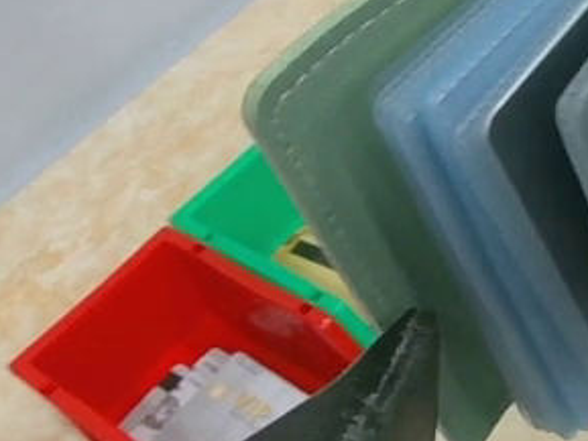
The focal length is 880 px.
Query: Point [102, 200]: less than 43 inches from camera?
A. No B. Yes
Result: B. Yes
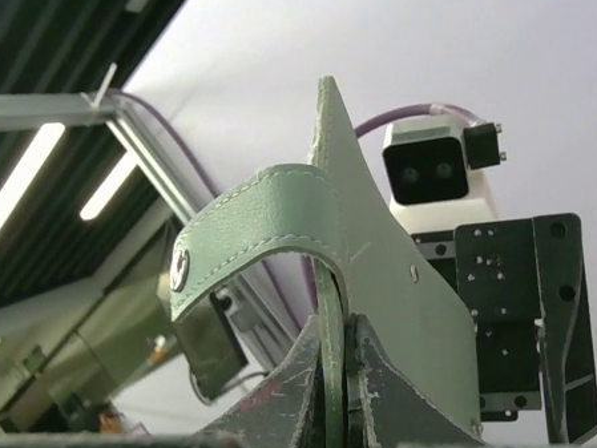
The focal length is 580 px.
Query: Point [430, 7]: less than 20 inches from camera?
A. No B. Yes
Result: A. No
